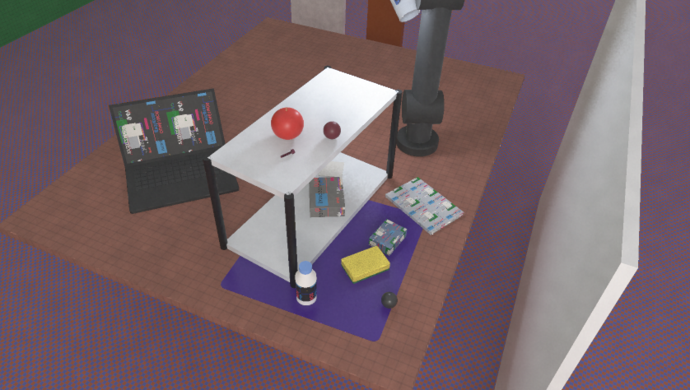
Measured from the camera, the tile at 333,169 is 5.3 ft away.
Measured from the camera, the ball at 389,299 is 4.1 ft away.
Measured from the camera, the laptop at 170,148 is 5.4 ft away.
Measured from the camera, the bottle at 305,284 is 4.0 ft away.
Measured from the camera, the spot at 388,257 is 4.6 ft away.
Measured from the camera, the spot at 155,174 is 5.2 ft away.
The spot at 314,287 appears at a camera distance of 4.1 ft.
